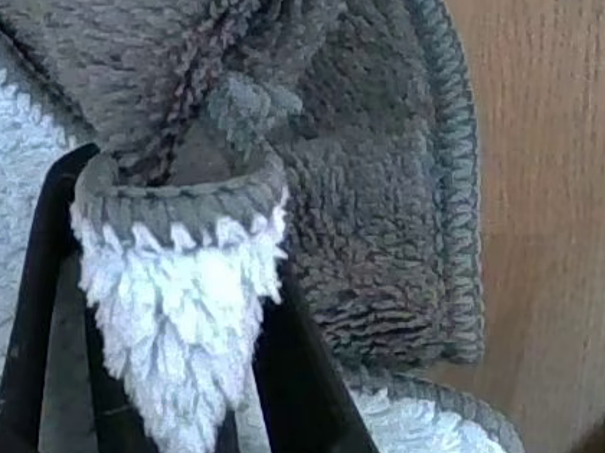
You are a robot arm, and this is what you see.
Q: Give the depth of the spot at (578,351) relative to the camera. In cm, please. Reply in plain English.
A: It's 58.1 cm away.
Q: what is distance of the spot at (538,403) to the camera
In cm, please. Reply in plain English.
A: Estimated at 59.2 cm.
Q: What distance separates the spot at (569,442) from the camera? In cm, please. Reply in plain English.
A: Maybe 60.9 cm.
Q: How far is the spot at (578,351) located from the spot at (538,403)? In cm, please. Reply in plain English.
A: That's roughly 3.8 cm.
Q: Work out how far the spot at (504,291) is from the camera's viewpoint. In cm, please. Reply in plain English.
A: Close to 55.4 cm.
